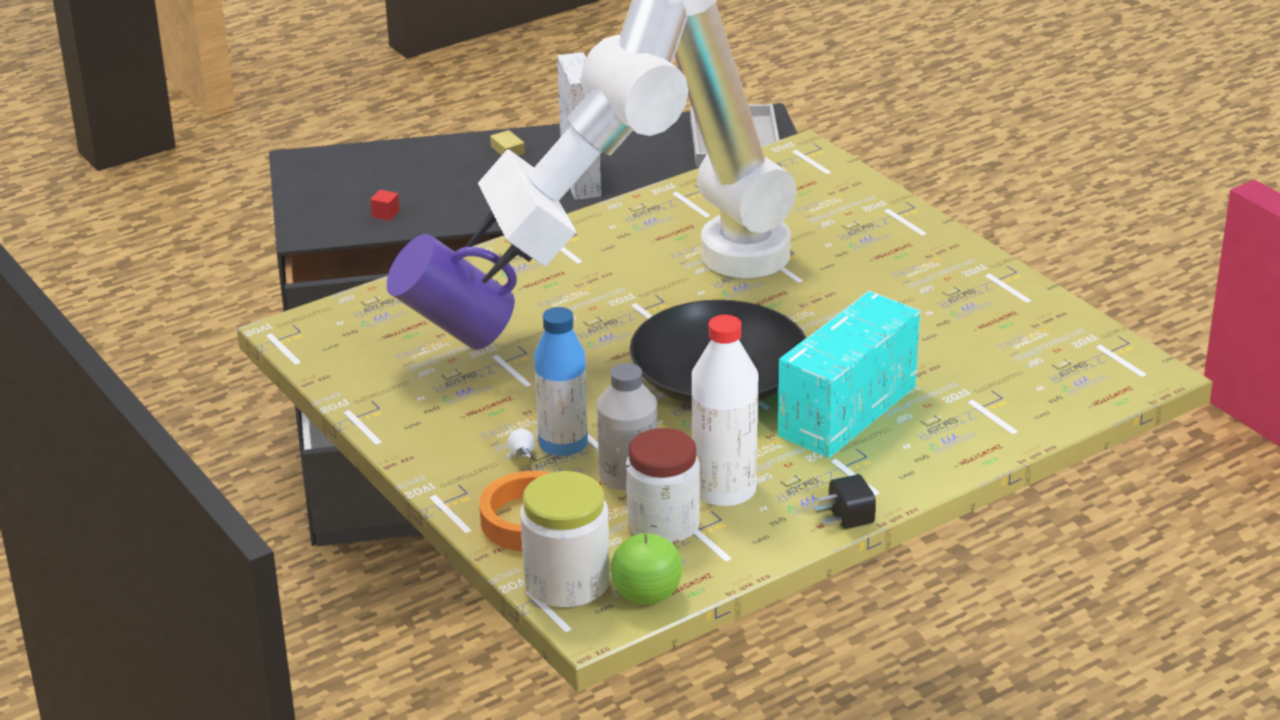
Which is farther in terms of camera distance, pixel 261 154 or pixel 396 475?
pixel 261 154

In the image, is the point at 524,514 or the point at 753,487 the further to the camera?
the point at 753,487

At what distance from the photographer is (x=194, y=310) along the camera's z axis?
404.5 cm

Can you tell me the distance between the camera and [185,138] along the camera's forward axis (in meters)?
4.572

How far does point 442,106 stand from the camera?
4.667 metres

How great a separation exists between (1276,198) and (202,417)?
5.638 feet

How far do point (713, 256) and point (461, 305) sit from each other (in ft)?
1.121

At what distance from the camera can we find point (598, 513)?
6.910 ft

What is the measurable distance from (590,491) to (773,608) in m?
1.277

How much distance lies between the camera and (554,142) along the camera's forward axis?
345.9cm

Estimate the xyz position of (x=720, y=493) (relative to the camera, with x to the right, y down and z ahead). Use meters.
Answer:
(0.078, 0.129, 2.264)

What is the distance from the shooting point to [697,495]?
2212 millimetres

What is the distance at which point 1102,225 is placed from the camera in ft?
13.897

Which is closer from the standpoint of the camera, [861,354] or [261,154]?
[861,354]

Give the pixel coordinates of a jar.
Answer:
(565, 539)

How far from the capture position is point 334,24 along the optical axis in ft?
16.375

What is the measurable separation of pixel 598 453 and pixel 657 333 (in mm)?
221

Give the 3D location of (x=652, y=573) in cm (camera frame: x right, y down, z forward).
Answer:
(1.1, 19.3, 211.1)
